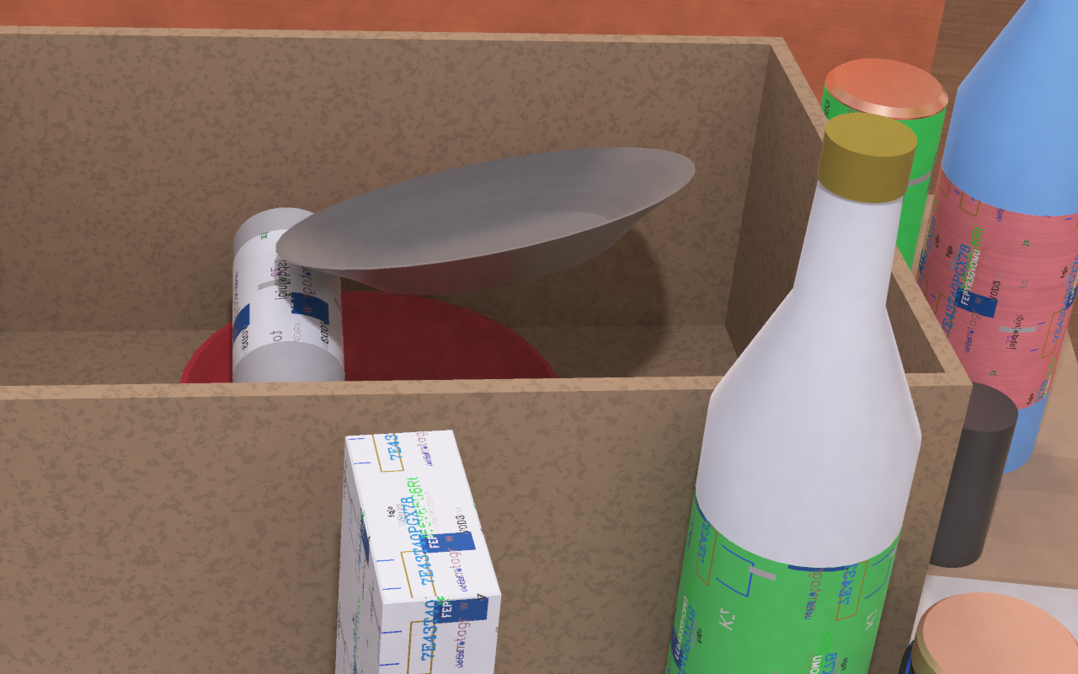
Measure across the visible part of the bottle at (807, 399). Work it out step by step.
True size ≈ 7.0 cm
Edges: (717, 385), (917, 418)
Apparent size = sqrt((917 - 717)^2 + (418 - 385)^2) = 203 px
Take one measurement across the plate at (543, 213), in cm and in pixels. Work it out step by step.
True size ≈ 16.9 cm
Edges: (295, 263), (684, 185)
Apparent size = sqrt((684 - 295)^2 + (263 - 185)^2) = 397 px
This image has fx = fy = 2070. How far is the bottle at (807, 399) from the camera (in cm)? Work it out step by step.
Distance = focal length * true size / apparent size = 2070 * 7.0 / 203 = 71.4 cm
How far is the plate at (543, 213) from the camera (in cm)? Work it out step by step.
Distance = focal length * true size / apparent size = 2070 * 16.9 / 397 = 88.1 cm
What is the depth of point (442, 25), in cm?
150.6
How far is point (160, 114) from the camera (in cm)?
99.5
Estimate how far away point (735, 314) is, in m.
1.092
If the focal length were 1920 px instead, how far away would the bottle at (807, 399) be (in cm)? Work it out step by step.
Distance = focal length * true size / apparent size = 1920 * 7.0 / 203 = 66.2 cm
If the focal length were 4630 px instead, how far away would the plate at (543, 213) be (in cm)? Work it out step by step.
Distance = focal length * true size / apparent size = 4630 * 16.9 / 397 = 197.1 cm
